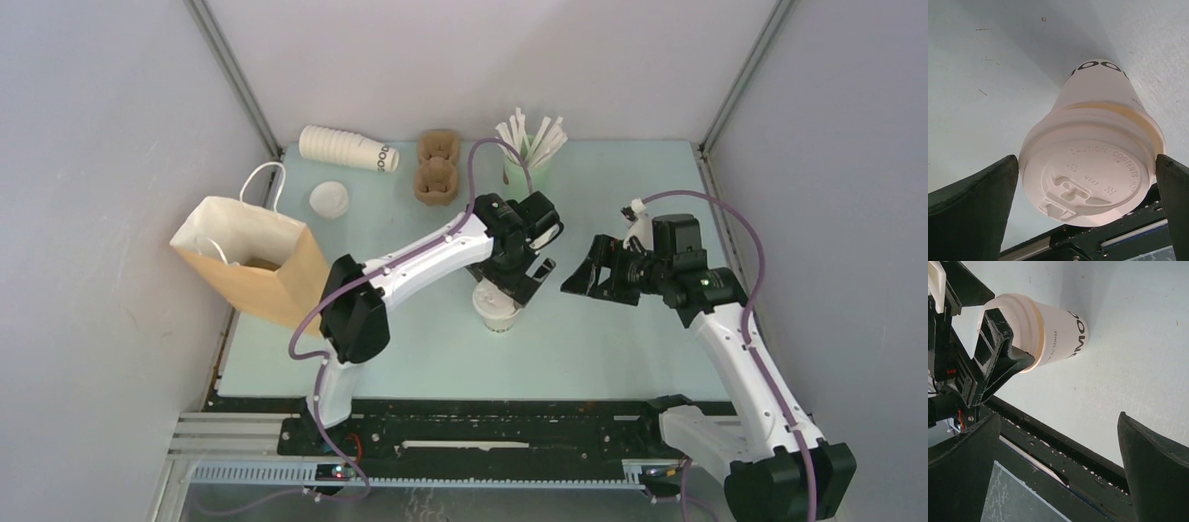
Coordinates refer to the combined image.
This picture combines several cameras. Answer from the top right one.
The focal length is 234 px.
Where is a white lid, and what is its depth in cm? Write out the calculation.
Position in the image: (1091, 174)
Endpoints: (1019, 160), (1151, 181)
Size in the image = sqrt((1151 - 1019)^2 + (181 - 160)^2) = 134 px
Actual size: about 7.9 cm
Distance from the camera = focal length * actual size / size in the image = 234 * 7.9 / 134 = 13.8 cm
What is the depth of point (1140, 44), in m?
0.219
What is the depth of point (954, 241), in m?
0.078
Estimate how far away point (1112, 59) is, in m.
0.228
